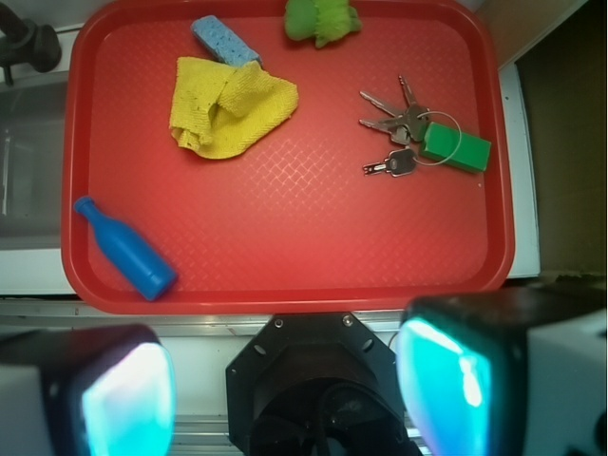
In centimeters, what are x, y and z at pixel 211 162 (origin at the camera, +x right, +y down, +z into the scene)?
(-7.3, -6.6, 29.4)

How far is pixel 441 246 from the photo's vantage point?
0.292 metres

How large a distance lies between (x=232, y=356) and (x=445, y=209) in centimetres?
24.2

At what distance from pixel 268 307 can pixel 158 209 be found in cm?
13.7

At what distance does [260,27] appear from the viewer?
30.2 centimetres

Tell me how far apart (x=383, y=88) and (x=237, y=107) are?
143mm

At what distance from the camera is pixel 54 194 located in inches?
11.62

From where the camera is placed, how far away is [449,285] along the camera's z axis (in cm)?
29.0

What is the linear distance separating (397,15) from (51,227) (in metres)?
0.404

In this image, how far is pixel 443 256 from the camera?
0.291 meters

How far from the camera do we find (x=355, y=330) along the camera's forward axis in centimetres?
27.0

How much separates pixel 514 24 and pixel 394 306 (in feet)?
0.916

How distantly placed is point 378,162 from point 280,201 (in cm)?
9.9

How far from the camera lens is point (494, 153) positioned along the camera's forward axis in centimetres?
28.4

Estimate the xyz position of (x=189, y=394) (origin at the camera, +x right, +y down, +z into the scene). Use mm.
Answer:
(-92, 151, 285)

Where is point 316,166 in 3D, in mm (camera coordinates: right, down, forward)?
(26, -62, 294)

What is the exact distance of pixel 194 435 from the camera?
282 mm

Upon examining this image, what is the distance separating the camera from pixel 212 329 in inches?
11.27
